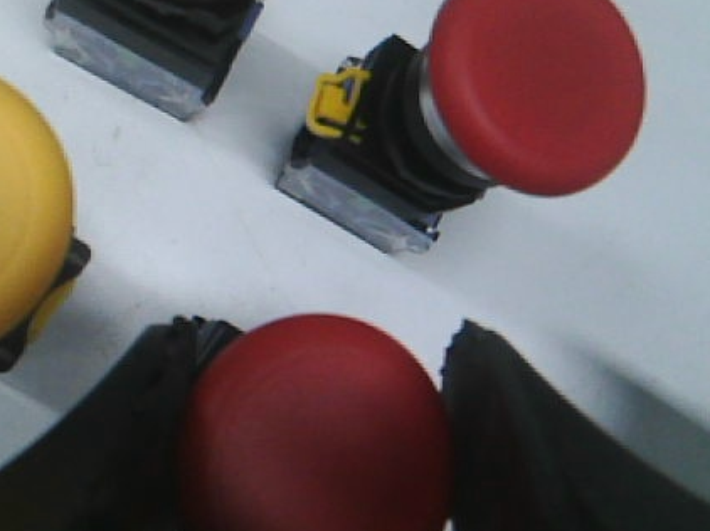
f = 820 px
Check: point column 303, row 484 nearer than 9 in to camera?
yes
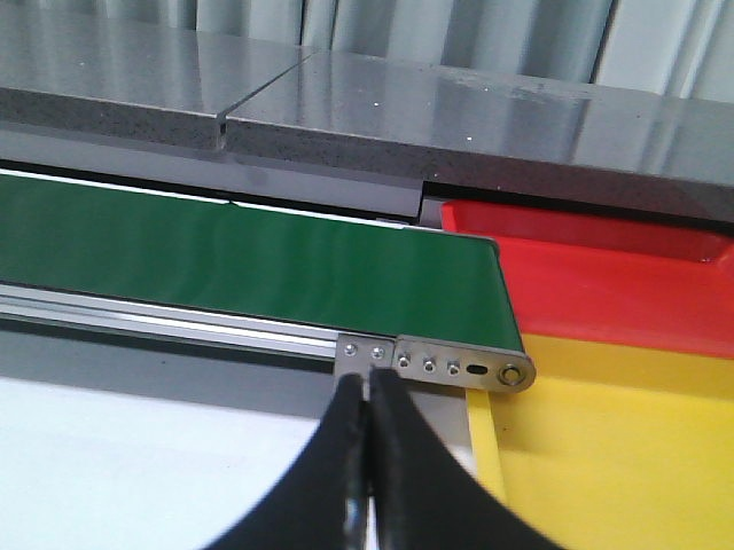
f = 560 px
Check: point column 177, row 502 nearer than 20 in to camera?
yes
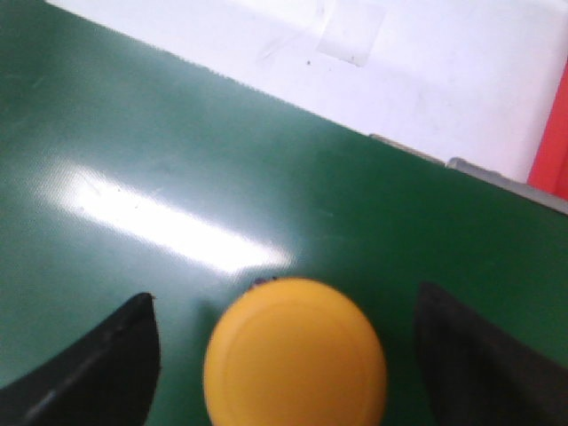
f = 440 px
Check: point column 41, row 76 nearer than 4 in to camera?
no
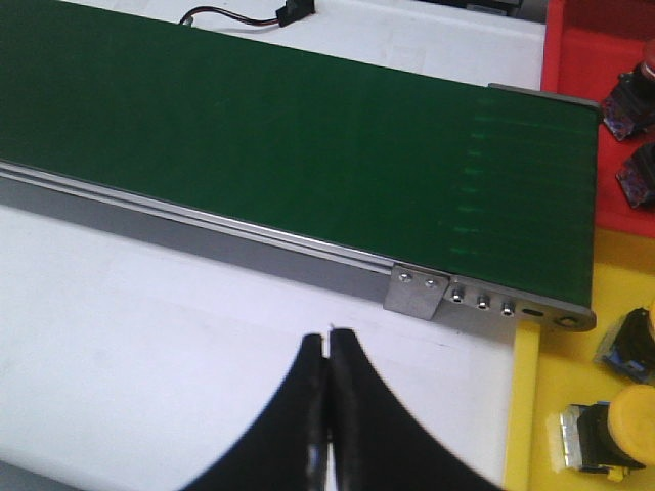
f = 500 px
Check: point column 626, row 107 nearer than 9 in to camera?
no
